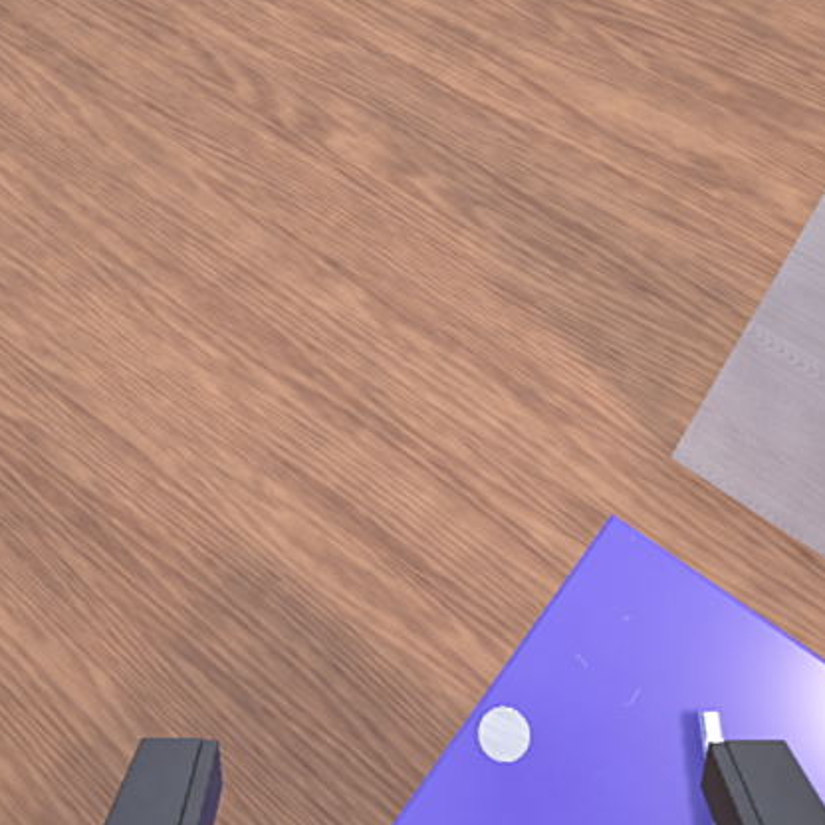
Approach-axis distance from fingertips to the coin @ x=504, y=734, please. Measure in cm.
20.0 cm

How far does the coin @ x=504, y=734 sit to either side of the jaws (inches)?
1.5 in to the right

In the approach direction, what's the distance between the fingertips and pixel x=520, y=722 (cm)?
20.2 cm

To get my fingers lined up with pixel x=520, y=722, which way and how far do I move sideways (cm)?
4.5 cm to the right

